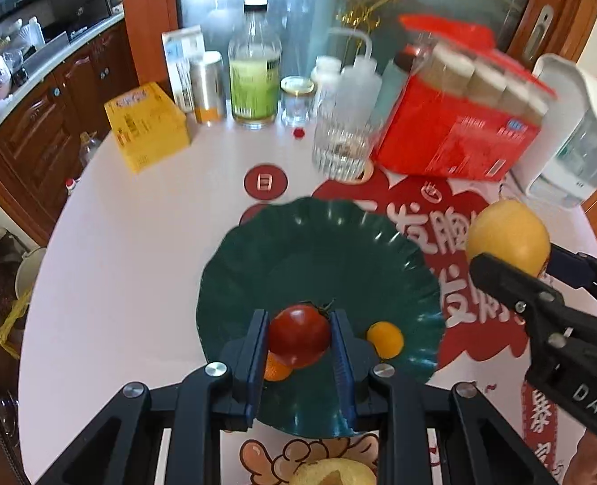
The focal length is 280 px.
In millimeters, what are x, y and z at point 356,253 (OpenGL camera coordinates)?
(63, -12, -295)

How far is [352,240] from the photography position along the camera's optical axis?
0.976 ft

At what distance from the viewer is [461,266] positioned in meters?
0.31

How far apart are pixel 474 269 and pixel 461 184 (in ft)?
1.15

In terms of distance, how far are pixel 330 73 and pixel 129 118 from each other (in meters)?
0.31

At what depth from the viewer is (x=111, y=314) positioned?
9.38 inches

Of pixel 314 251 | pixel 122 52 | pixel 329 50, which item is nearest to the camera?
pixel 314 251

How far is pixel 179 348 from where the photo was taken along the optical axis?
234 mm

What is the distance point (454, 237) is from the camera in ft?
1.10

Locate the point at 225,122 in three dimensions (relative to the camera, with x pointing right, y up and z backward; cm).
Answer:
(-11.8, 19.5, -40.6)

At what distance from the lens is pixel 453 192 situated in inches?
15.02

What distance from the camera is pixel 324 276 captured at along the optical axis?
0.916 ft

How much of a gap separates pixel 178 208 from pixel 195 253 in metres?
0.07

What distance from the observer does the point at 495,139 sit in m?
0.31

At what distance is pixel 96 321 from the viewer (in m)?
0.23

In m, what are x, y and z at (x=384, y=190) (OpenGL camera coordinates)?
(0.119, 0.073, -0.363)

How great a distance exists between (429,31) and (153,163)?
1.293 ft

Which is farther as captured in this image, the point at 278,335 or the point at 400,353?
the point at 400,353

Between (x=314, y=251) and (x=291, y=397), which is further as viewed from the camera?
(x=314, y=251)

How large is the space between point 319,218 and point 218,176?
0.489 ft

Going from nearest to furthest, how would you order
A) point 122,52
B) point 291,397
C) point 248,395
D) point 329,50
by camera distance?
point 248,395 → point 291,397 → point 329,50 → point 122,52

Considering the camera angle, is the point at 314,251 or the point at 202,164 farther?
the point at 202,164

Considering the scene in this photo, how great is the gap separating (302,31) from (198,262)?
39.2 centimetres
